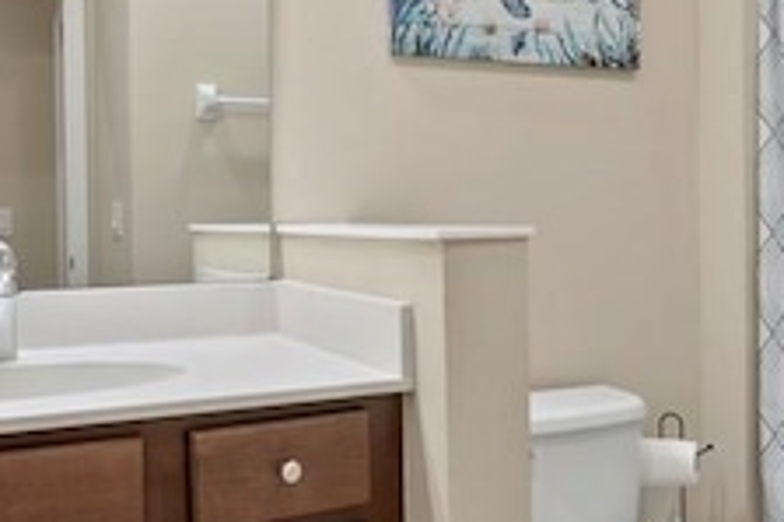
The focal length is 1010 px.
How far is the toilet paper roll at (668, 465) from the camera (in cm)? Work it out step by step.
Opposite edges: (637, 459), (700, 459)
True size ~ 12.4 cm
Size in the image = 700 - 637 = 63 px
Depth = focal length * true size / size in the image = 1010 * 12.4 / 63 = 198.8 cm
